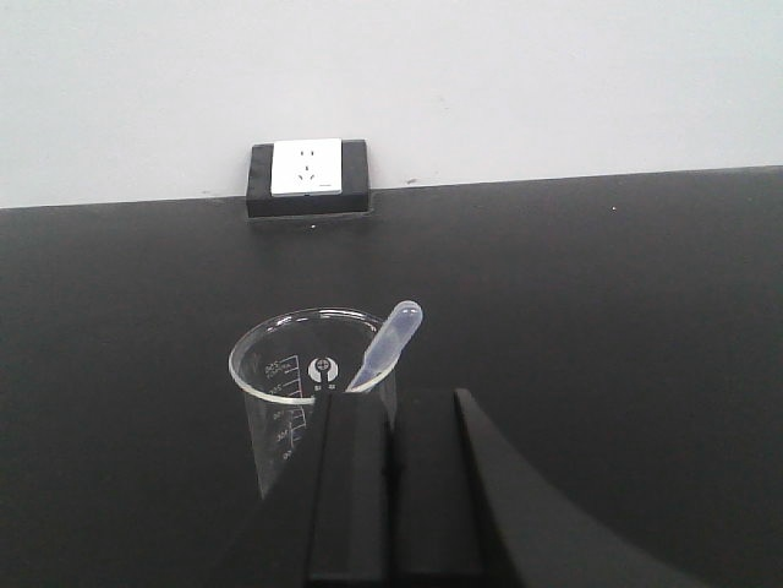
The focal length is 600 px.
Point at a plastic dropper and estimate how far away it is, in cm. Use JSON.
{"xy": [385, 344], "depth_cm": 25.3}
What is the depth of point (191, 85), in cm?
74.2
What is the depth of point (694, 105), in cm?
76.4
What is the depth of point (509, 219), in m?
0.675
